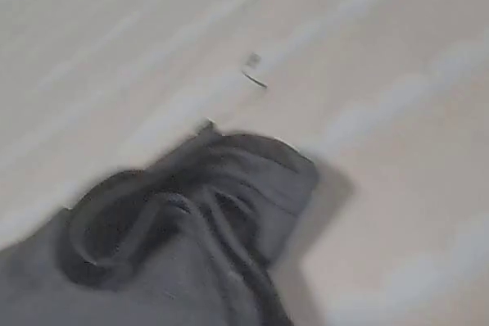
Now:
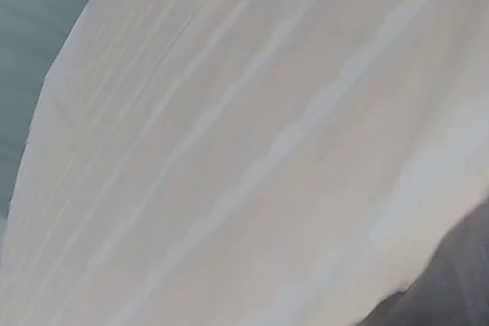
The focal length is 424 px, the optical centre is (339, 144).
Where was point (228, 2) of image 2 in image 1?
out of view
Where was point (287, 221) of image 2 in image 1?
[79, 141]
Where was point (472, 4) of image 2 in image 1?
[221, 34]
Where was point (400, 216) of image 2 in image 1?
[132, 146]
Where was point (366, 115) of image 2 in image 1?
[143, 86]
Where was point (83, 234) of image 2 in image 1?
out of view
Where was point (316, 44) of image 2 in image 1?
[141, 35]
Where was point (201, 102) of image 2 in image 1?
[64, 54]
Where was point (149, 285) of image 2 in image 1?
out of view
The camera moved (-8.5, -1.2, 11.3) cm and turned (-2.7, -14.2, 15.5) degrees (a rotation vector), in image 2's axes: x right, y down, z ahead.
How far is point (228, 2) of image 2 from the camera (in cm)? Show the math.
Match in image 1: out of view, so can't triangulate
Depth ≈ 34.0 cm
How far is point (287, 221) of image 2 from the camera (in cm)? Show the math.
Match in image 1: (79, 141)
Lens distortion: too large to triangulate
Depth ≈ 20.2 cm
